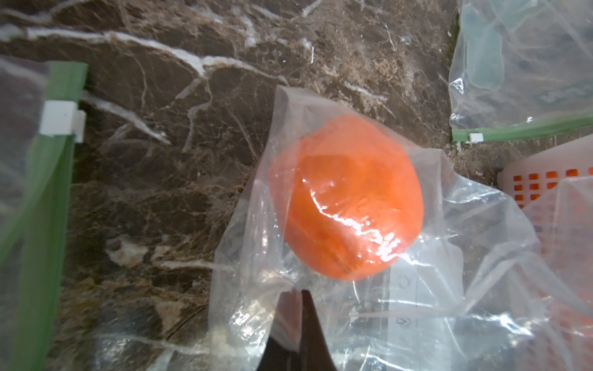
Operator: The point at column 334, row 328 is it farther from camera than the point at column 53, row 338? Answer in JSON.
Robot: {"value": true}
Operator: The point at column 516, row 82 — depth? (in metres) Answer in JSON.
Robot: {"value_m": 0.280}
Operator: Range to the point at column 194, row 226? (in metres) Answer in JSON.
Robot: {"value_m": 0.116}
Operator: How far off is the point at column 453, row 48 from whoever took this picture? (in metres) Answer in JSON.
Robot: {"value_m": 0.239}
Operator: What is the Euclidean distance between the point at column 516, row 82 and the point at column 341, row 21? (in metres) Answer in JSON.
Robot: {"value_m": 0.284}
